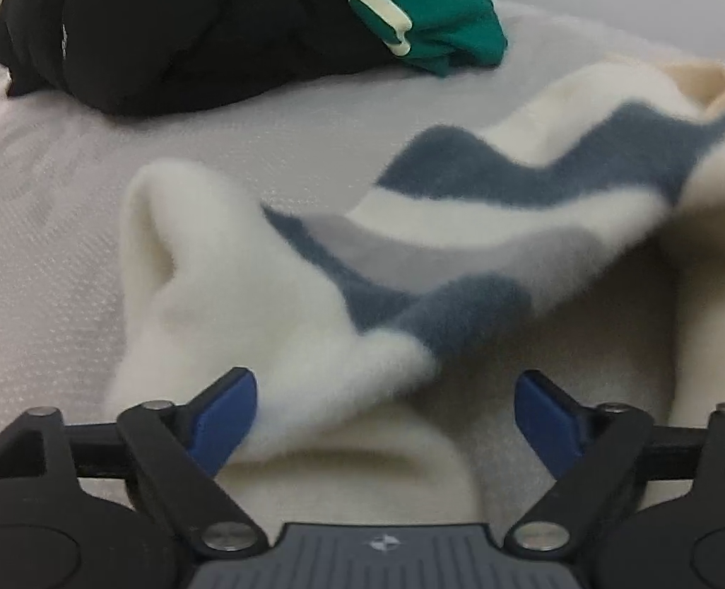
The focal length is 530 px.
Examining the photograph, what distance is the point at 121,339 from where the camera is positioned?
0.229 m

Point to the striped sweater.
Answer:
(459,230)

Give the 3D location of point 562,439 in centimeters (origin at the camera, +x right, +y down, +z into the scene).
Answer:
(4.0, 3.0, 10.0)

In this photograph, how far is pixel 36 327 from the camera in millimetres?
232

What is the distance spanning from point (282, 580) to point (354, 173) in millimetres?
306

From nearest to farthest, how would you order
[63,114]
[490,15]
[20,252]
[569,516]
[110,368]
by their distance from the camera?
[569,516] < [110,368] < [20,252] < [63,114] < [490,15]

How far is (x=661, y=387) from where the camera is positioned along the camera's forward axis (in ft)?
0.708

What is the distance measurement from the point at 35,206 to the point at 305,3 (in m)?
0.274

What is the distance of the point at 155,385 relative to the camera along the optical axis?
0.496 ft

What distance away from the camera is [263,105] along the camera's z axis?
0.420 metres

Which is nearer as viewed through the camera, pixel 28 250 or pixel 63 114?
pixel 28 250

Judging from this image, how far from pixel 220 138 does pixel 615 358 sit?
308 mm

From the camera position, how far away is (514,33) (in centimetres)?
60.3

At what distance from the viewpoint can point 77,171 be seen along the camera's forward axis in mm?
345

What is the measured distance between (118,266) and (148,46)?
8.01 inches

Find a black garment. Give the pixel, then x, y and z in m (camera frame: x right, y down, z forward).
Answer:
[162,3], at (-0.162, -0.226, 0.353)

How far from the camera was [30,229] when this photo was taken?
0.294m

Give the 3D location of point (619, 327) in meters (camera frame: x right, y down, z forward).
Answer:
(0.124, 0.018, 0.236)

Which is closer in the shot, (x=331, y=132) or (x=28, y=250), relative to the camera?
(x=28, y=250)
